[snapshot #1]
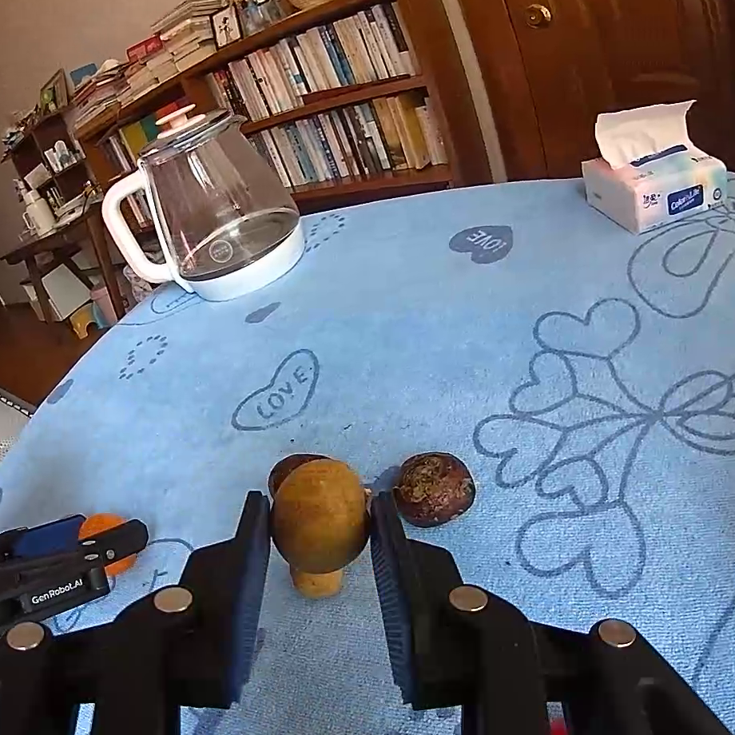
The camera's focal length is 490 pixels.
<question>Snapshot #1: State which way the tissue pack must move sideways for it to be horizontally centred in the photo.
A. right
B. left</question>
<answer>B</answer>
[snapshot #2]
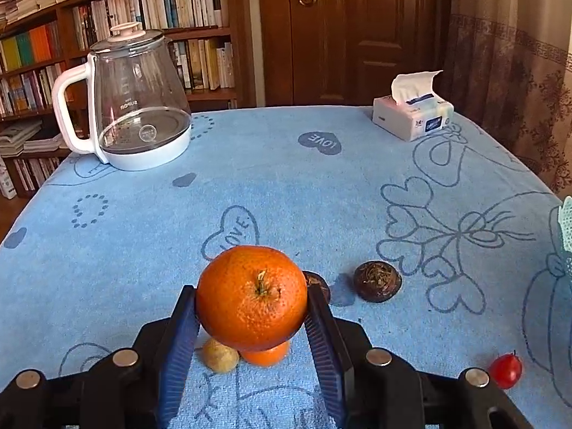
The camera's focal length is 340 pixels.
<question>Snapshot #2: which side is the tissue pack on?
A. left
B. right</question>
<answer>B</answer>
